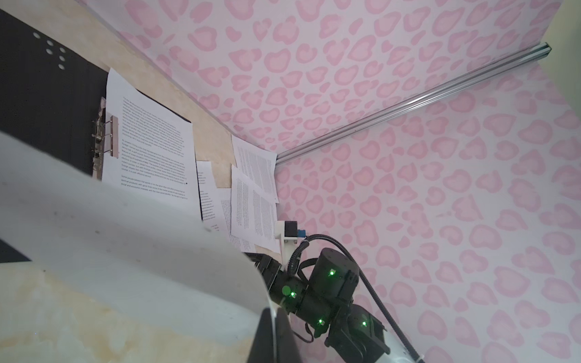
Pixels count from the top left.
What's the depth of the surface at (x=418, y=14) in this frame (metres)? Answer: 0.614 metres.
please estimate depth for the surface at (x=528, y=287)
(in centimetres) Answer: 64.1 centimetres.
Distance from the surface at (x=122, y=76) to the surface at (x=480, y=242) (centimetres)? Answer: 98.3 centimetres.
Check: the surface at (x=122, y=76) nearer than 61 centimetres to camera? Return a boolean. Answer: True
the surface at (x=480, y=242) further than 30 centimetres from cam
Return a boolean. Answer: True
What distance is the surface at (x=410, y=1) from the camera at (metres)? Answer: 0.580 metres.
